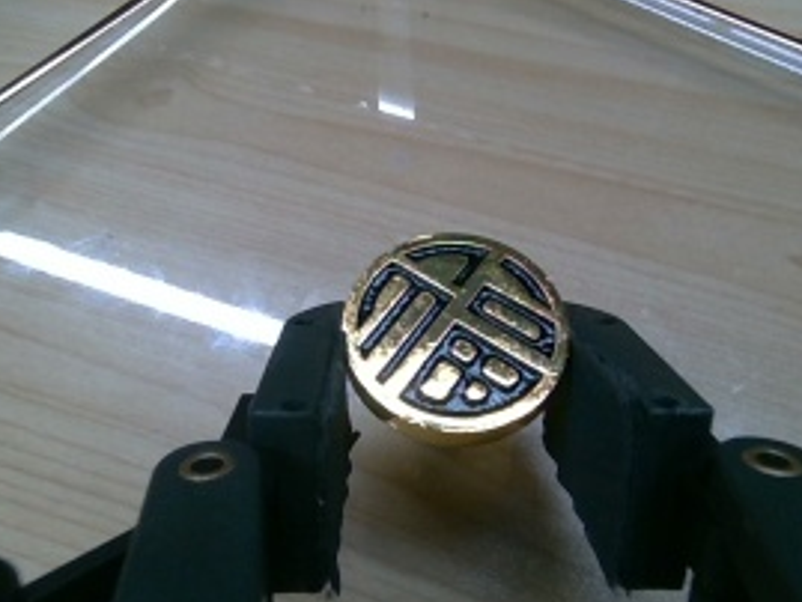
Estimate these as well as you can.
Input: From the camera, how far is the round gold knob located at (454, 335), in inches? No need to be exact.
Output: About 3 inches.
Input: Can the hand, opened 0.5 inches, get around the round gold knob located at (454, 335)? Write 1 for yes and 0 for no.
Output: 0
